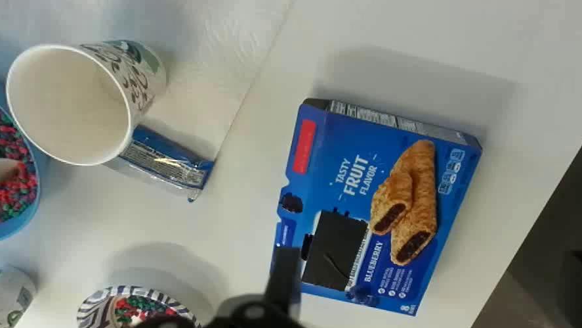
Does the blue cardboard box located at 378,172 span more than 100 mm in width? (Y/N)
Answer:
Y
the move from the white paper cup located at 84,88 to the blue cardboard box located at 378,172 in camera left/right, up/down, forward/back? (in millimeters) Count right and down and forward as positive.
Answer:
255, 71, 20
